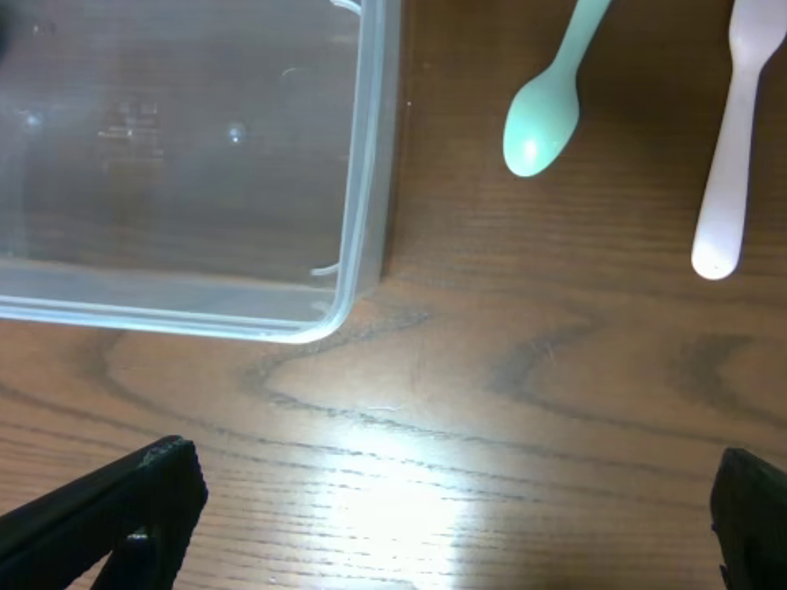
**Distance and direction, both horizontal and vertical, from the gripper's aim to the container at (x=159, y=147)?
A. 160 millimetres left, 22 millimetres down
B. 160 millimetres right, 22 millimetres up
C. 160 millimetres right, 22 millimetres down
D. 160 millimetres left, 22 millimetres up**
D.

**Distance and direction, both horizontal and vertical, from the gripper's aim to the green spoon?
A. 45 millimetres left, 43 millimetres up
B. 45 millimetres right, 43 millimetres up
C. 45 millimetres left, 43 millimetres down
D. 45 millimetres right, 43 millimetres down**
B.

**gripper pushed 100 millimetres where it points... still short of the container at (x=159, y=147)?
A. Yes
B. No**
A.

**So how far away from us is the green spoon in this picture?
A. 518 millimetres
B. 260 millimetres**
B.

